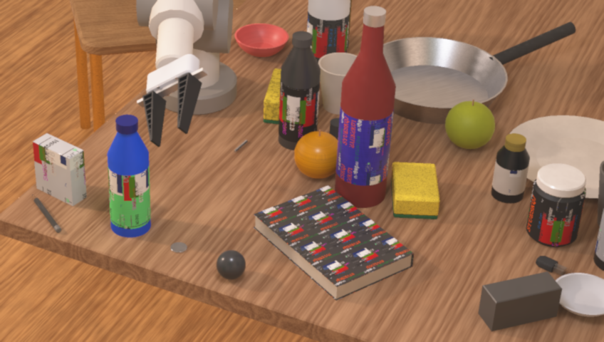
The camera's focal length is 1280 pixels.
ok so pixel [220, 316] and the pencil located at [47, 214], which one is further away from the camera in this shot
Of the two, pixel [220, 316] and the pencil located at [47, 214], the farther is pixel [220, 316].

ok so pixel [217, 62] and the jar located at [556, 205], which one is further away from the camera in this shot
Of the two, pixel [217, 62] and the jar located at [556, 205], the farther is pixel [217, 62].

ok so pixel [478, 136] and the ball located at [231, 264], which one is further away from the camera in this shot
Of the two, pixel [478, 136] and the ball located at [231, 264], the farther is pixel [478, 136].

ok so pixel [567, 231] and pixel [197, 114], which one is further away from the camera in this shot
Of the two, pixel [567, 231] and pixel [197, 114], the farther is pixel [197, 114].

